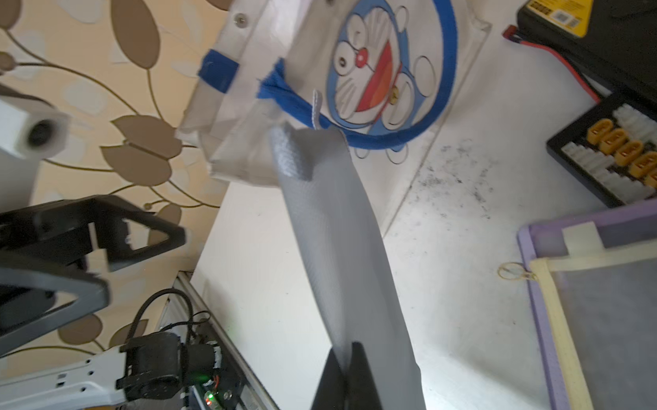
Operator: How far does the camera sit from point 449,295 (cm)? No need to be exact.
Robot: Close to 29 centimeters.
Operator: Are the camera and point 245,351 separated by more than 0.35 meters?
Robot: Yes.
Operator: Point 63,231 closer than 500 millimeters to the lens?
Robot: Yes.
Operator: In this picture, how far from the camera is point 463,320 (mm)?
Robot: It's roughly 270 millimeters from the lens.
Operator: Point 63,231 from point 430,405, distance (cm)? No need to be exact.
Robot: I get 38 centimeters.
